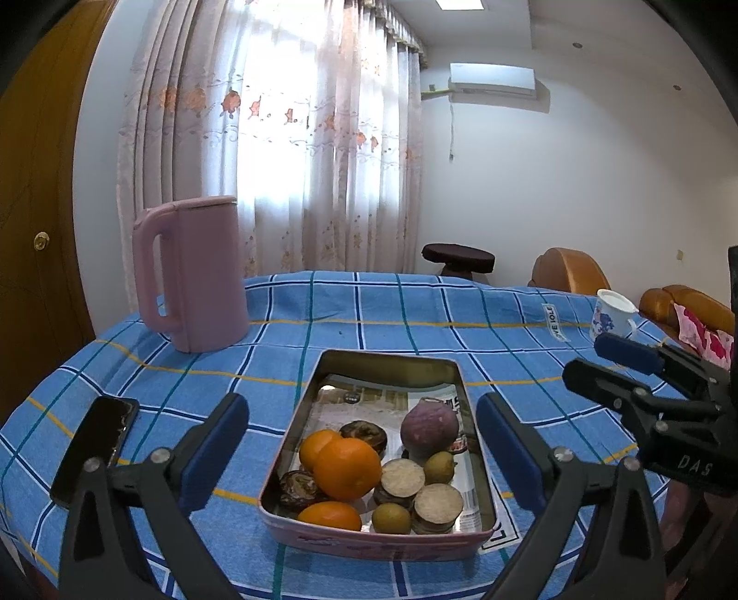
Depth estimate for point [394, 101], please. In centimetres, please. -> 174 cm
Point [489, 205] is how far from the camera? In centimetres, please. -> 225 cm
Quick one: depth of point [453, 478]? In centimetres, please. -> 20 cm
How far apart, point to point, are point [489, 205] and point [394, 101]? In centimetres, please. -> 125 cm
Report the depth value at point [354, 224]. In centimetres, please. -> 175 cm
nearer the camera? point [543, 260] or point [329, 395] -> Point [329, 395]
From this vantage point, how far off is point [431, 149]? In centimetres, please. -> 229 cm
